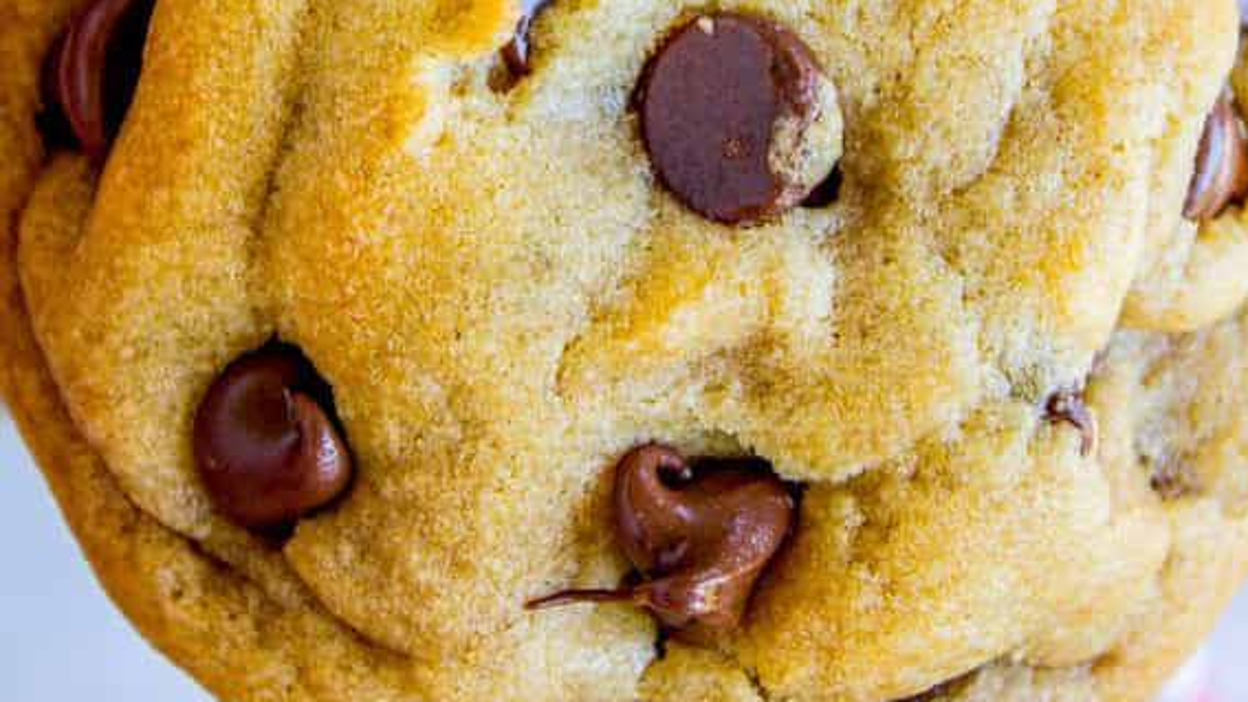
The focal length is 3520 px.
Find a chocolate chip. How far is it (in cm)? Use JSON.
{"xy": [694, 538], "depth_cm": 20.1}
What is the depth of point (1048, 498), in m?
0.203
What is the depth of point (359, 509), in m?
0.205
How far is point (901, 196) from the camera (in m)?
0.203
